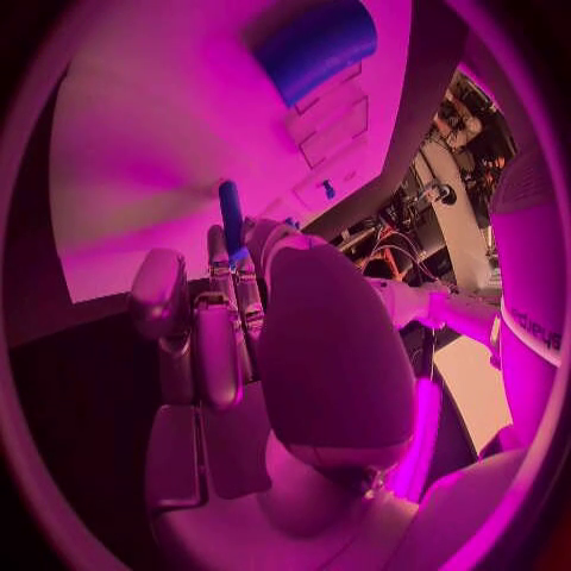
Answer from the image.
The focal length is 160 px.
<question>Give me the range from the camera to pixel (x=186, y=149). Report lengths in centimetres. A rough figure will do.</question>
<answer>around 8 centimetres</answer>
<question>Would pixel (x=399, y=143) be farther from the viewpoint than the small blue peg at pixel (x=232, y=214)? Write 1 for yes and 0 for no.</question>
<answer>1</answer>
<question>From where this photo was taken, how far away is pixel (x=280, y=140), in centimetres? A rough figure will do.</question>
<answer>around 12 centimetres</answer>
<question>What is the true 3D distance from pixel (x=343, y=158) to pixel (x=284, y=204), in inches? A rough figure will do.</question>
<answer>around 4 inches</answer>
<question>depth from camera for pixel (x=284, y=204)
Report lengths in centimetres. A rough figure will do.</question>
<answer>around 22 centimetres</answer>
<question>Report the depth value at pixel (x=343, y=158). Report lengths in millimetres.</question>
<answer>around 169 millimetres</answer>
